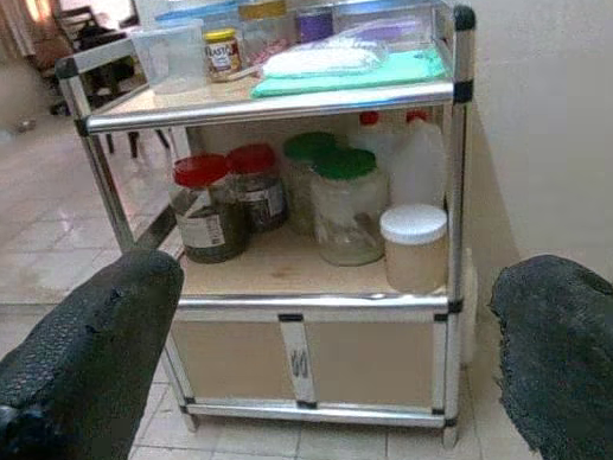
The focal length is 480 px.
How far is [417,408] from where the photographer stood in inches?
36.01

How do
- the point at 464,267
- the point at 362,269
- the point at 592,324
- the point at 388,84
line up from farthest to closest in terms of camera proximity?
the point at 362,269
the point at 464,267
the point at 388,84
the point at 592,324

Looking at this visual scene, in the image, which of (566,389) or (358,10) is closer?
(566,389)

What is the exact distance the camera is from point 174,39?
0.817m

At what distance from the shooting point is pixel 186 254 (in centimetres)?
100.1

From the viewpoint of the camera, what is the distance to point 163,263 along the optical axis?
0.320 feet

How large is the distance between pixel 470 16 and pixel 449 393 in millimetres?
636

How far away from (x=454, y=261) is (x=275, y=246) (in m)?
0.393

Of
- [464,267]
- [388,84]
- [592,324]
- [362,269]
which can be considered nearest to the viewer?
[592,324]

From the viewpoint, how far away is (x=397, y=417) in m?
0.921

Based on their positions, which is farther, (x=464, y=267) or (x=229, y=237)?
(x=229, y=237)

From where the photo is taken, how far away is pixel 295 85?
69.6cm

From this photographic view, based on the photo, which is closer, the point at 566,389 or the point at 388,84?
the point at 566,389

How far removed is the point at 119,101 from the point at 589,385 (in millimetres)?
900

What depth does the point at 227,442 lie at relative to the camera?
1.019 meters

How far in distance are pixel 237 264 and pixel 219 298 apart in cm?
10.3

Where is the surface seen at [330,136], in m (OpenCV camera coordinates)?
(0.048, -0.195, 0.993)

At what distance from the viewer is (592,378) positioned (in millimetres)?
70

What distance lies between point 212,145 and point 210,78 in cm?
24.7

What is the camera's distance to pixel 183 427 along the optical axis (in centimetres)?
107.2

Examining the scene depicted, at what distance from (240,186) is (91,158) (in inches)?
12.09

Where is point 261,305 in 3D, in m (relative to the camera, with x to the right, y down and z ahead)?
(-0.082, 0.134, 0.856)

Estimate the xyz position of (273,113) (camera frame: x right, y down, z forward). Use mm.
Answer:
(-49, -169, 686)
